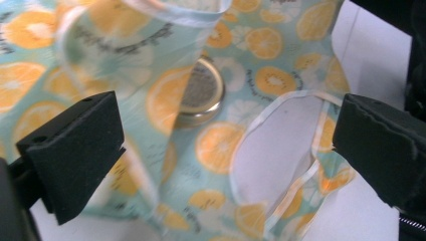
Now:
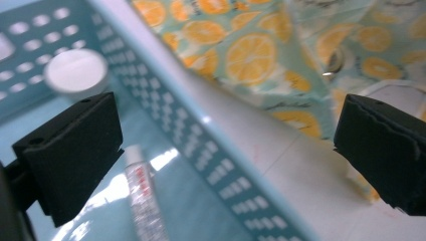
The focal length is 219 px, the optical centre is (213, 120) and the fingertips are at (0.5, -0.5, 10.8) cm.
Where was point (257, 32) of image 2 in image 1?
[46, 100]
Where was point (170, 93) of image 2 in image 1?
out of view
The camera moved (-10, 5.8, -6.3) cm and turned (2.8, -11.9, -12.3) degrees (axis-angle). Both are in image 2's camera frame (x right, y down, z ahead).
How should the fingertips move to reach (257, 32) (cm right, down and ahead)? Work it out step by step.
Match in image 1: (46, 100)
Lens distortion: small
With the camera's turn undone = (46, 100) rotated by (-2.8, 11.9, 12.3) degrees = (115, 86)
Parallax in x = 115 - 257 = -142 px
Pixels from centre = 115 - 213 = -98 px
Depth = (focal length * move right - pixels from centre * move ahead) / parallax = (219 * (-10) - (-98) * (-6.3)) / (-142) = (-2190 - 617.4) / (-142) = -2807.4 / (-142) = 19.8 cm
Right of the camera = (x - centre x) * depth / focal length = (257 - 213) * 19.8 / 219 = 4.0 cm
Down from the camera = (y - centre y) * depth / focal length = (32 - 120) * 19.8 / 219 = -8.0 cm
From the fingertips = (right, down, depth) - fingertips = (4.0, -8.0, 19.8) - (0.5, -0.5, 10.8) = (3.5, -7.5, 9.0) cm
Between the fingers? no
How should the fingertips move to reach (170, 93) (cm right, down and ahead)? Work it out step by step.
Match in image 1: out of view, so can't triangulate
Estimated depth: about 14.4 cm
Right of the camera = (x - centre x) * depth / focal length = (170 - 213) * 14.4 / 219 = -2.8 cm
Down from the camera = (y - centre y) * depth / focal length = (93 - 120) * 14.4 / 219 = -1.8 cm
From the fingertips = (right, down, depth) - fingertips = (-2.8, -1.8, 14.4) - (0.5, -0.5, 10.8) = (-3.3, -1.3, 3.6) cm
Between the fingers? no
